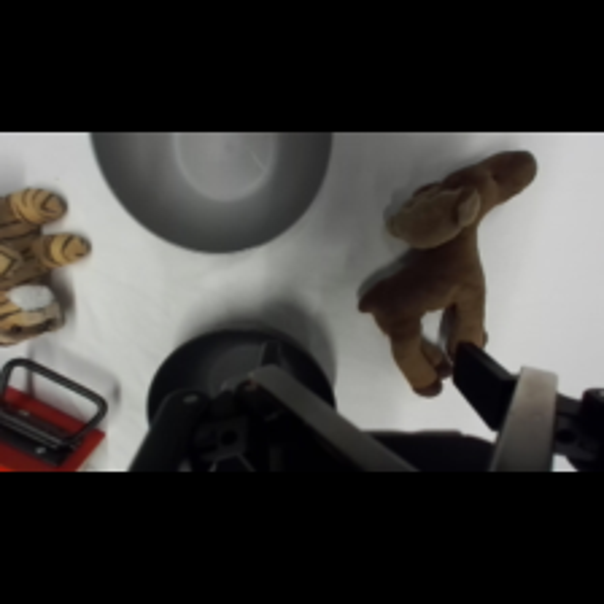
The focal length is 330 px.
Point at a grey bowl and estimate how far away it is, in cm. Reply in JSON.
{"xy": [203, 192], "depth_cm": 29.9}
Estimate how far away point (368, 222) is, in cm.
31.3
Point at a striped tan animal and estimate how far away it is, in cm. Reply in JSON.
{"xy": [28, 308], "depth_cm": 28.1}
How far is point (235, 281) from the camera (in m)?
0.328
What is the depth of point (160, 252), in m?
0.318
